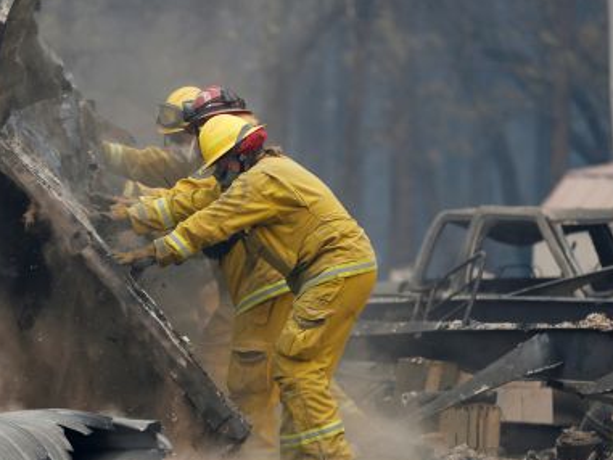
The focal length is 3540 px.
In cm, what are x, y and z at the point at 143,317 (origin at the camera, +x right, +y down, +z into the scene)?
(-72, 39, 1565)

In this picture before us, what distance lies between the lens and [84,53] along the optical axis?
4487 centimetres

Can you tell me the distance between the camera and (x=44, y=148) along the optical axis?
16741 mm

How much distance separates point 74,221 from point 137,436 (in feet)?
7.18

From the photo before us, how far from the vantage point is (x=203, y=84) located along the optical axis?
45.2 m

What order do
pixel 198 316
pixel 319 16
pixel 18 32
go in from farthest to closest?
pixel 319 16 → pixel 198 316 → pixel 18 32

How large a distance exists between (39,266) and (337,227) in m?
1.43

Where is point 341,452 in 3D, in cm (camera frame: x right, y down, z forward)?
(17, 104, 1655)

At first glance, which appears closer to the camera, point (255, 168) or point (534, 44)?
point (255, 168)

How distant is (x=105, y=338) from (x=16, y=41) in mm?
1449

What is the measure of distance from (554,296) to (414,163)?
37592 mm

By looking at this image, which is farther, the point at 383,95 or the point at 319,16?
the point at 383,95

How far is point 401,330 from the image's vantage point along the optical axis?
21.4 meters

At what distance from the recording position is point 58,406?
17.0 metres

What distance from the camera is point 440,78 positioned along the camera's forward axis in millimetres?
58308

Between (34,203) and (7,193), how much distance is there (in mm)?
486

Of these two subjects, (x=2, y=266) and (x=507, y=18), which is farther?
(x=507, y=18)

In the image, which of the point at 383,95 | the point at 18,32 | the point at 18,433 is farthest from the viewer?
the point at 383,95

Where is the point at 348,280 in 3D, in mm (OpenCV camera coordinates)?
(199, 241, 16852)

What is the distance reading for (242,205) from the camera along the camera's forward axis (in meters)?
16.3

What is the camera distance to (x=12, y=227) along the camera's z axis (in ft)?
55.0

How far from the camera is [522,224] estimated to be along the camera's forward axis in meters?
23.0

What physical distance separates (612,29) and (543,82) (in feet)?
60.1
